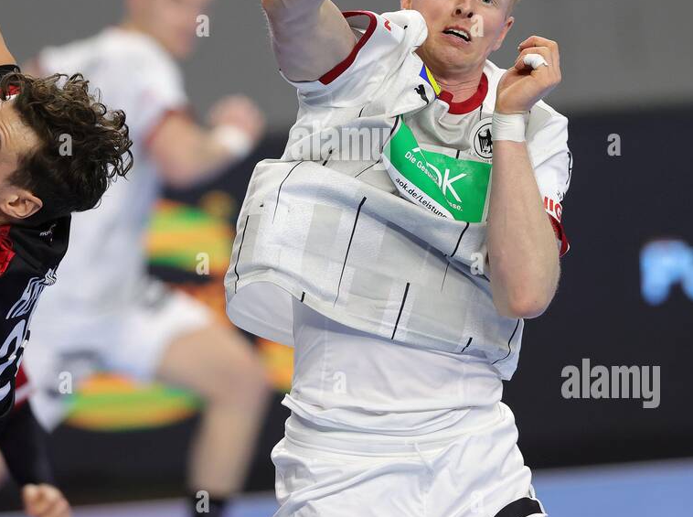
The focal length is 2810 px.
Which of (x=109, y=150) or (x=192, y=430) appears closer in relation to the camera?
(x=109, y=150)

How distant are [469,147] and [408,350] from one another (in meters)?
0.54

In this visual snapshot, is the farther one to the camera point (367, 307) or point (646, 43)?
point (646, 43)

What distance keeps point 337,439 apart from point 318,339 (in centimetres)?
28

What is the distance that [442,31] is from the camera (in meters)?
6.74

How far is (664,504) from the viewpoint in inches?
545

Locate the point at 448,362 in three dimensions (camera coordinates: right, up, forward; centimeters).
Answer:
(24, -25, 663)

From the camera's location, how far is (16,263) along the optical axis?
6200mm

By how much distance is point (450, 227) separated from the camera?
6.53 m

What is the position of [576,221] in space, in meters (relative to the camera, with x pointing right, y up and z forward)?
(1.19, 0.19, 14.61)

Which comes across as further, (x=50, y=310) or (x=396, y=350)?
(x=50, y=310)

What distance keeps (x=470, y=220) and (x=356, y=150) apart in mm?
315

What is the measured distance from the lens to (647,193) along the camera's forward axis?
14.9m

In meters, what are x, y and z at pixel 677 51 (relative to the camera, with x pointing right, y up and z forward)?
(1.82, 1.13, 15.42)

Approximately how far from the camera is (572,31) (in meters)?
15.3

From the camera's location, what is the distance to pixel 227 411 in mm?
13639

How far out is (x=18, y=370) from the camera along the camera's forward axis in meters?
7.61

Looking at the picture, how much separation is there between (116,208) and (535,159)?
22.6ft

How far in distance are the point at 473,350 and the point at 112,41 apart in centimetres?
738

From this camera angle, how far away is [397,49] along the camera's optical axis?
21.3 ft

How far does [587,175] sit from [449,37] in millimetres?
7989
